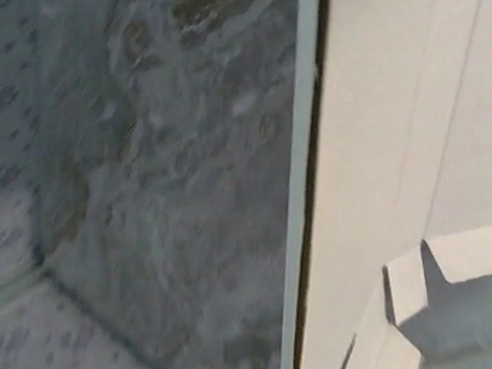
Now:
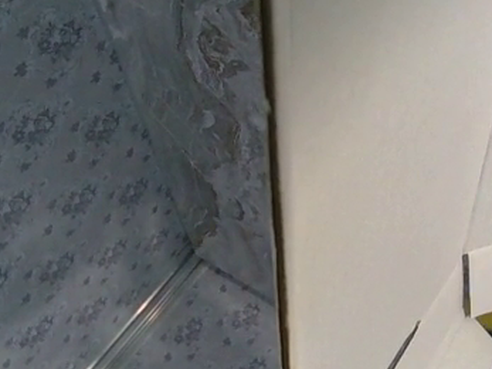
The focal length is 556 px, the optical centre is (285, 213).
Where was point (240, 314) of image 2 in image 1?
[72, 335]
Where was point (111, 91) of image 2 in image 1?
[18, 67]
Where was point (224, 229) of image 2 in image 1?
[85, 235]
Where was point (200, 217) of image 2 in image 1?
[63, 221]
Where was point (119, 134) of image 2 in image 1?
[11, 110]
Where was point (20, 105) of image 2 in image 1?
out of view
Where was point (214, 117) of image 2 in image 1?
[114, 110]
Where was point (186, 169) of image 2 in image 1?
[67, 163]
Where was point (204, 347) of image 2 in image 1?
[24, 359]
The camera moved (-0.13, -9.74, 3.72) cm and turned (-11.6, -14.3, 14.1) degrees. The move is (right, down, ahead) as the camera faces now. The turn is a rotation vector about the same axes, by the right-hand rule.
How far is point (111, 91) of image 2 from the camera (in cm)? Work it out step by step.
Same point in image 1: (18, 67)
Lens distortion: small
Without the rotation = (18, 67) rotated by (11.6, 14.3, -14.1) degrees = (122, 12)
Shift in y = 12 - 91 = -79 px
Pixels from centre = 12 - 213 = -201 px
Depth = (focal length * move down - pixels from centre * move ahead) / shift = (556 * (-9.74) - (-201) * 3.72) / (-79) = (-5415.44 - (-747.72)) / (-79) = -4667.72 / (-79) = 59.1 cm
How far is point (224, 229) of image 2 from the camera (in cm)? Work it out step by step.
Same point in image 1: (85, 235)
Lens distortion: small
Without the rotation = (85, 235) rotated by (11.6, 14.3, -14.1) degrees = (227, 154)
Shift in y = 154 - 229 = -75 px
Pixels from centre = 154 - 213 = -59 px
Depth = (focal length * move down - pixels from centre * move ahead) / shift = (556 * (-9.74) - (-59) * 3.72) / (-75) = (-5415.44 - (-219.48)) / (-75) = -5195.96 / (-75) = 69.3 cm
